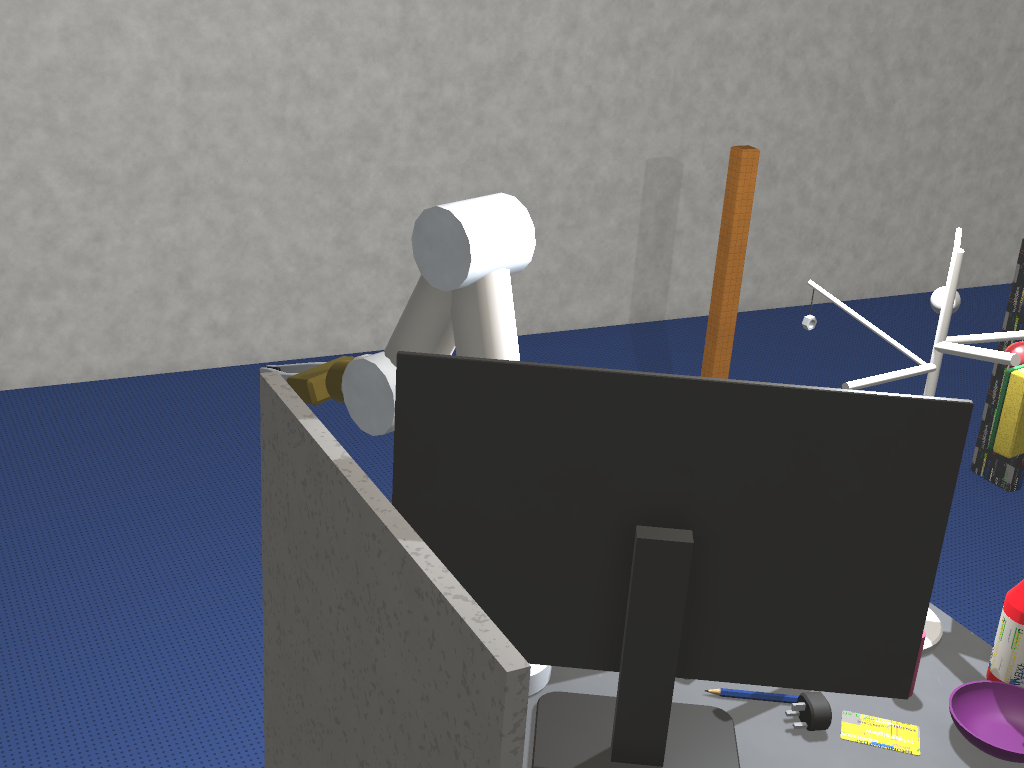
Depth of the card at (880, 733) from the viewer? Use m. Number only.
1.45

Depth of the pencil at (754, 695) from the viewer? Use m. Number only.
1.49

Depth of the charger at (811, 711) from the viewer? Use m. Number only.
1.44

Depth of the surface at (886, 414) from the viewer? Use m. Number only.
1.22

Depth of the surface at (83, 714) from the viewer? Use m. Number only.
2.50

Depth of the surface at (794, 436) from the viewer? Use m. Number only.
1.24

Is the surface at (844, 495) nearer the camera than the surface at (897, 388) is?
Yes

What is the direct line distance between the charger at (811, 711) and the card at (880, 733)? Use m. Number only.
0.09

